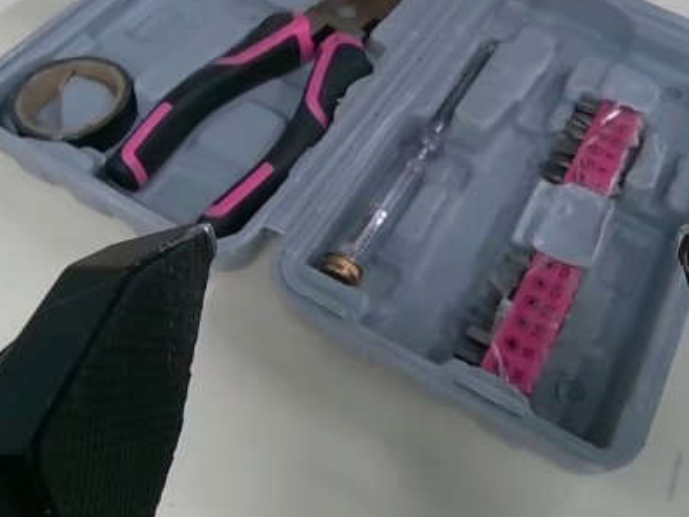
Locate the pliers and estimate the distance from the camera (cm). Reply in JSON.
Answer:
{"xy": [205, 96], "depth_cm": 24.9}

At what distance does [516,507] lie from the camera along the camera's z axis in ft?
0.649

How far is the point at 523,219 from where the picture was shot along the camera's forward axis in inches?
9.03

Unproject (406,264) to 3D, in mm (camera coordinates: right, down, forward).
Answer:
(21, 2, 224)

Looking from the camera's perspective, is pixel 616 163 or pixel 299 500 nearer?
pixel 299 500

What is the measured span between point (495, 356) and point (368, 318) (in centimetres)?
3.9

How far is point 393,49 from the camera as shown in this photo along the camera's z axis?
26.5 cm

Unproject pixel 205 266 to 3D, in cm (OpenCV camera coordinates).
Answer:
(-2.0, 0.1, 10.0)

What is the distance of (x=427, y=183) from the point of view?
239 mm

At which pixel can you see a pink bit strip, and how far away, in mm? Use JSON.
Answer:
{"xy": [537, 316], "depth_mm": 209}

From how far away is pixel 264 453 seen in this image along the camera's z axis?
8.00 inches

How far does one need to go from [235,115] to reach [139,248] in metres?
0.175

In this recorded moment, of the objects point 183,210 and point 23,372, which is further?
point 183,210

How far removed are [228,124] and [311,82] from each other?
0.035 meters

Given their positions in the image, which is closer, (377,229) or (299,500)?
(299,500)

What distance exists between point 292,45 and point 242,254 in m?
0.092

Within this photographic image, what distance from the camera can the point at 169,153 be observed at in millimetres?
241

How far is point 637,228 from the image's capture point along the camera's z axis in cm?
23.4

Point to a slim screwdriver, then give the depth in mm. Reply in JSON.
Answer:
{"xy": [412, 177], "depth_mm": 238}

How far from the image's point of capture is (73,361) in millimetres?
65
